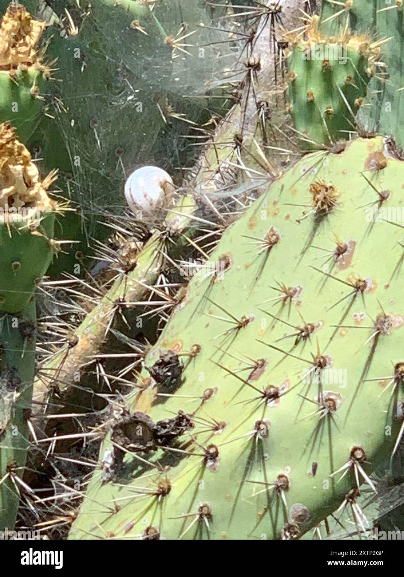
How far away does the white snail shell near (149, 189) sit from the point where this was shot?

Looks like 61.5 centimetres.

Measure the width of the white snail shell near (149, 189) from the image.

Just about 2.6 centimetres.

